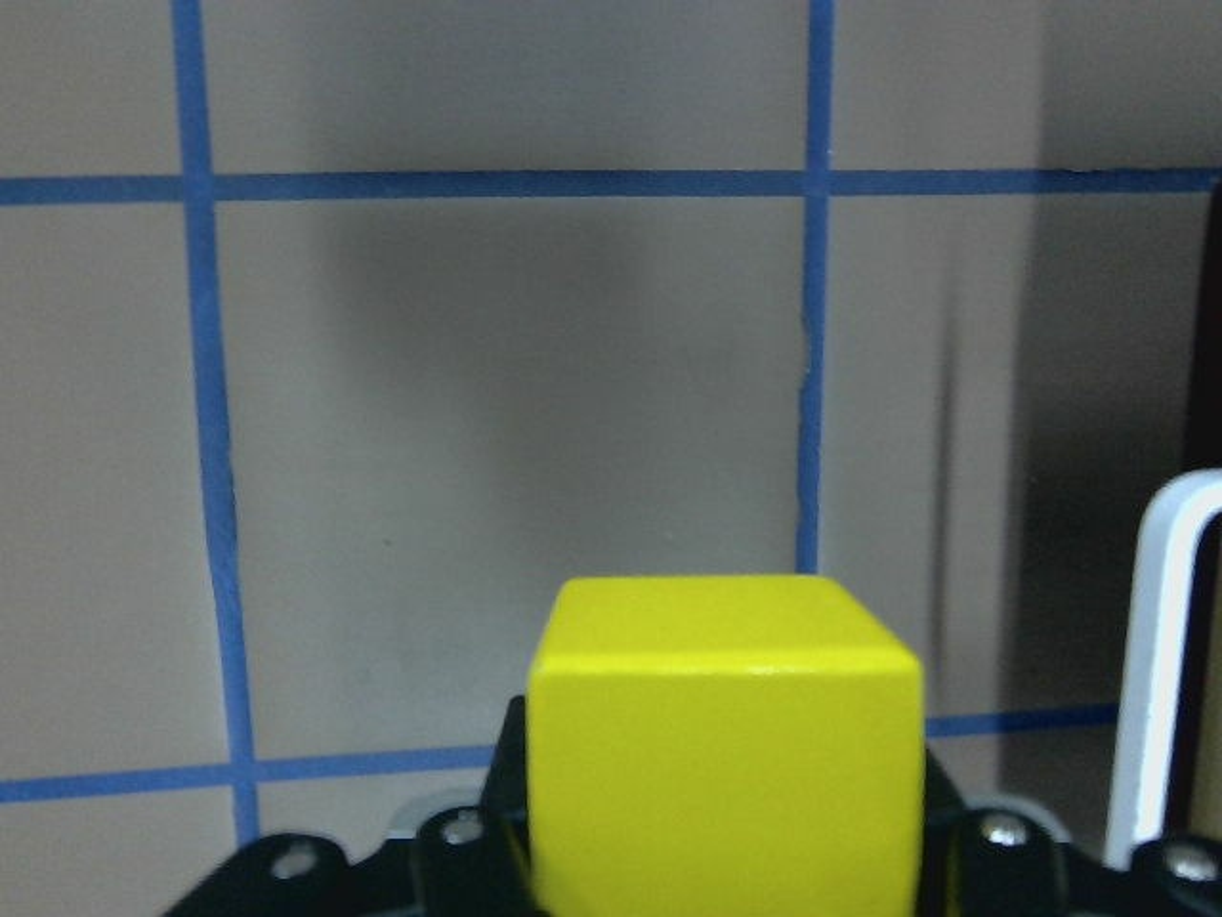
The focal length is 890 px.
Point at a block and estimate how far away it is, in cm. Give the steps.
Location: (728, 734)
Edges: (527, 746), (923, 746)
Size in pixels = 923 - 527 = 396 px
Actual size ≈ 5.2 cm
Distance from the camera = focal length · actual size / size in pixels = 890 · 5.2 / 396 = 11.7 cm
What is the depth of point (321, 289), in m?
0.35
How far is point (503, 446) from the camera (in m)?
0.36
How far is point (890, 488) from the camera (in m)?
0.39
